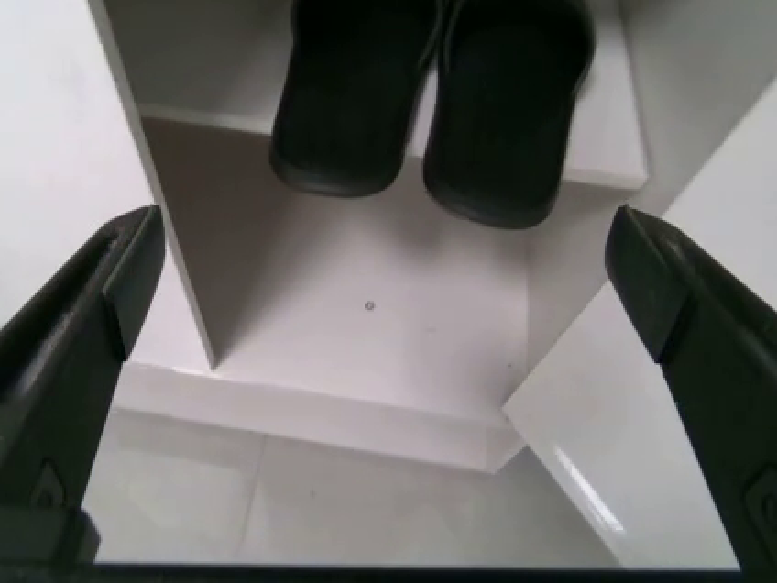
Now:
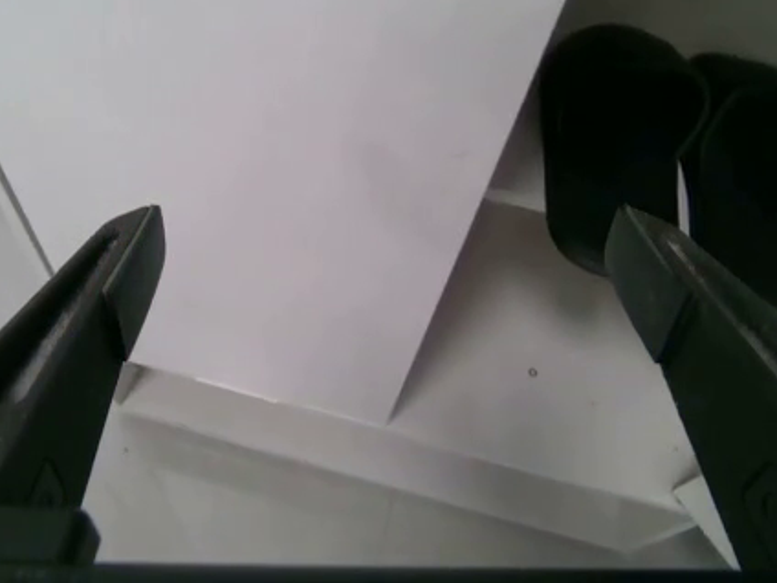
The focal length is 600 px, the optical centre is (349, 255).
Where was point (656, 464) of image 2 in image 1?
[490, 383]
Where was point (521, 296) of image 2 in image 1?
[364, 230]
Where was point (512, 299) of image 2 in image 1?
[354, 235]
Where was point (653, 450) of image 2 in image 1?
[486, 370]
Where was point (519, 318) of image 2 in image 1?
[361, 252]
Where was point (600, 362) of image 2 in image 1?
[439, 288]
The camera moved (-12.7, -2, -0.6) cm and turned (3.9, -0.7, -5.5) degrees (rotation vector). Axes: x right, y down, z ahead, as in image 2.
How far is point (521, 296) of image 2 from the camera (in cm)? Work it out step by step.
Match in image 1: (364, 230)
Lens distortion: small
With the camera's turn undone = (364, 230) rotated by (-3.9, 0.7, 5.5) degrees = (372, 273)
Disparity in x = 372 − 521 = -149 px
Pixels from centre = 372 − 349 = 23 px
Depth = (focal length × move right − pixels from centre × move ahead) / disparity = (600 × (-12.7) − 23 × (-0.6)) / (-149) = (-7620 − (-13.8)) / (-149) = -7606.2 / (-149) = 51.0 cm
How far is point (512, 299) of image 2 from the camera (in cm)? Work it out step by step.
Match in image 1: (354, 235)
Lens distortion: small
With the camera's turn undone = (354, 235) rotated by (-3.9, 0.7, 5.5) degrees = (361, 277)
Disparity in x = 361 − 512 = -151 px
Pixels from centre = 361 − 349 = 12 px
Depth = (focal length × move right − pixels from centre × move ahead) / disparity = (600 × (-12.7) − 12 × (-0.6)) / (-151) = (-7620 − (-7.2)) / (-151) = -7612.8 / (-151) = 50.4 cm
